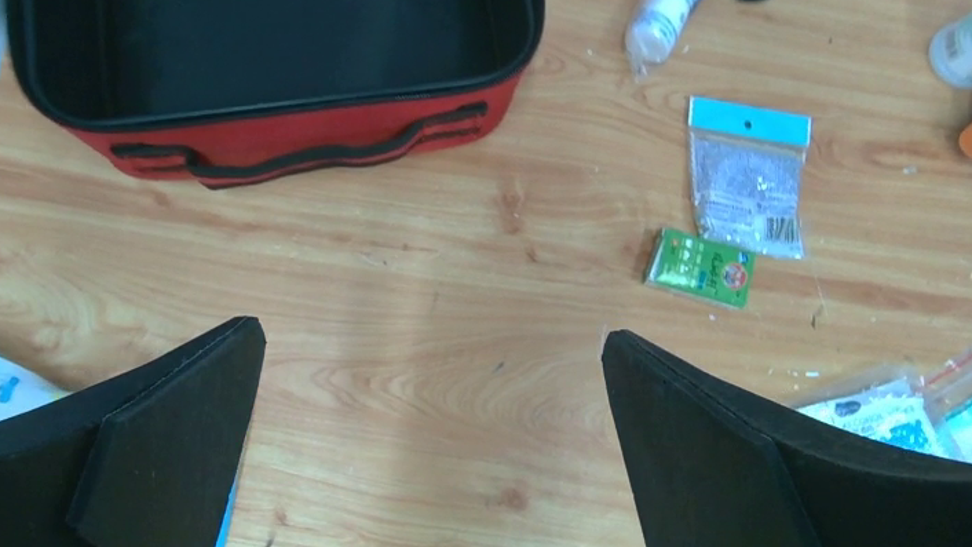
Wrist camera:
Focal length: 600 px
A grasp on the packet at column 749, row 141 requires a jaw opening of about 6.9 centimetres.
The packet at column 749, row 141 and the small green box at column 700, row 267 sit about 9.4 centimetres from each other.
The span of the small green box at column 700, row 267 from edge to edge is 3.3 centimetres.
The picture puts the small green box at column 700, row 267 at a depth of 34.5 centimetres.
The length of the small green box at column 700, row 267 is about 5.9 centimetres.
